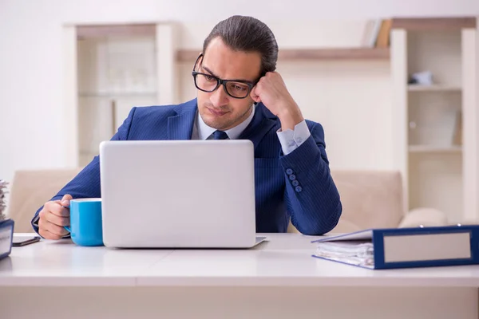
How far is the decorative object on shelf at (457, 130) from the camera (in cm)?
481.6
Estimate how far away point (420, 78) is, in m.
4.83
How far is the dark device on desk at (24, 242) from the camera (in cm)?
219.3
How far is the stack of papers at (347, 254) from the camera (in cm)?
184.0
